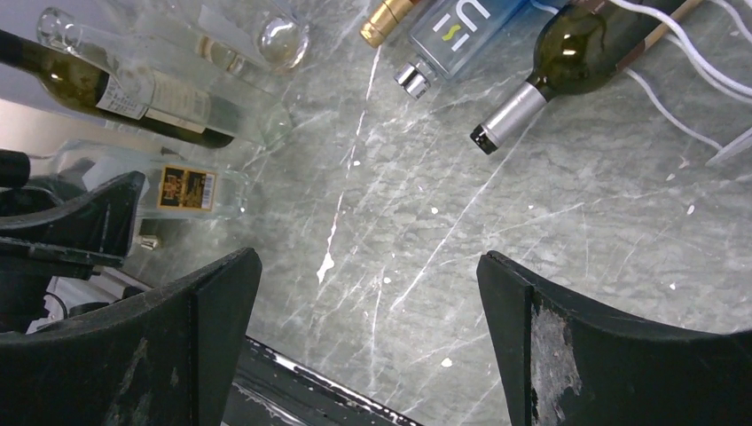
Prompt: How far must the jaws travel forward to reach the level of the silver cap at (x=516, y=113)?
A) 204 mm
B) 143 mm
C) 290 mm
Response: A) 204 mm

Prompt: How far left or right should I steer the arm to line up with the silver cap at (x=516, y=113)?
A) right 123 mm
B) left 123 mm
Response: A) right 123 mm

